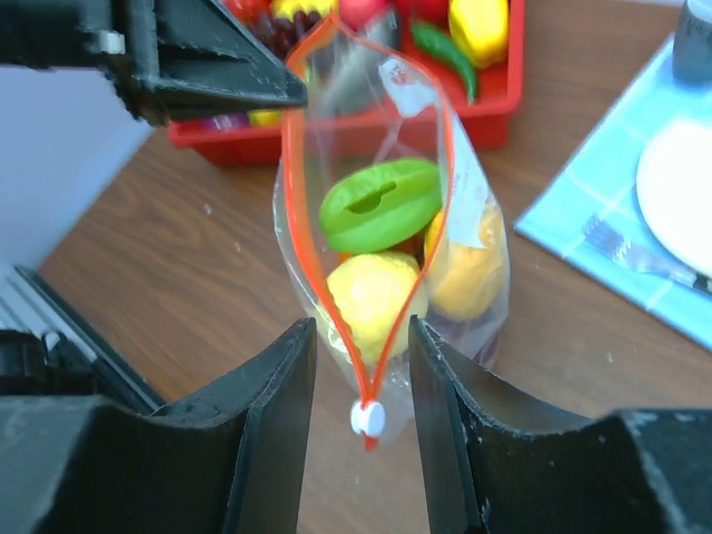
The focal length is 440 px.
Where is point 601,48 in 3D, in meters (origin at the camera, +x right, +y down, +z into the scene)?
(0.276, -0.263, 0.505)

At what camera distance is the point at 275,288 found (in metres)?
0.51

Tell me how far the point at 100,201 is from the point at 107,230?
0.221 feet

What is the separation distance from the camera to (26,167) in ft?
2.04

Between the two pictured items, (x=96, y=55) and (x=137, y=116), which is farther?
(x=137, y=116)

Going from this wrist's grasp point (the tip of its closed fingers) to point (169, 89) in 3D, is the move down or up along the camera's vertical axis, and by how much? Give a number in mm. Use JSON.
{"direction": "up", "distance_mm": 110}

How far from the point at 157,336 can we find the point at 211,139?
0.830 feet

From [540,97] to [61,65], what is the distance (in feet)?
1.53

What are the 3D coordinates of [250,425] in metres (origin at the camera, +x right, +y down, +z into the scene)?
(-0.017, 0.023, 0.065)

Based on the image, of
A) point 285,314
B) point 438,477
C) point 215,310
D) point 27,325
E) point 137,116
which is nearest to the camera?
point 438,477

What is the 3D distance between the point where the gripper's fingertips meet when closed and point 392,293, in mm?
110

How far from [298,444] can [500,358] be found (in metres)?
0.33

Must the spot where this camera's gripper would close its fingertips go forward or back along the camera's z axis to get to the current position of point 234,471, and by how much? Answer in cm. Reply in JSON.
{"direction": "back", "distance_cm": 9.3}

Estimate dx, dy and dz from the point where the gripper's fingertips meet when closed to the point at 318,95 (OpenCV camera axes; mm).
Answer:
(-26, -123, 106)

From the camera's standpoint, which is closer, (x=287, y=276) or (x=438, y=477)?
(x=438, y=477)

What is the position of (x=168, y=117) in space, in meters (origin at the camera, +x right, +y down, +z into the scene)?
(-0.113, -0.090, 0.251)

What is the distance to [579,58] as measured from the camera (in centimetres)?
50.9

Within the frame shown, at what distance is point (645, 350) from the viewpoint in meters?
0.37

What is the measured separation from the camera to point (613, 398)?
0.36 m

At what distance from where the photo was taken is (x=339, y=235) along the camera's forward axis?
28.2 centimetres

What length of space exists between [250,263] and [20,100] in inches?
15.54

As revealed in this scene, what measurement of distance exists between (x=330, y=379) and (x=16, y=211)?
1.822 ft

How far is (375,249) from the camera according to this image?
0.925 feet

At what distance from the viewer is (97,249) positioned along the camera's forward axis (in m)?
0.64

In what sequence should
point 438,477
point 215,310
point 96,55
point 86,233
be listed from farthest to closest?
point 86,233 > point 215,310 > point 96,55 > point 438,477

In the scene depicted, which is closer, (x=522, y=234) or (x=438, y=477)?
(x=438, y=477)

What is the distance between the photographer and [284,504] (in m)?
0.09
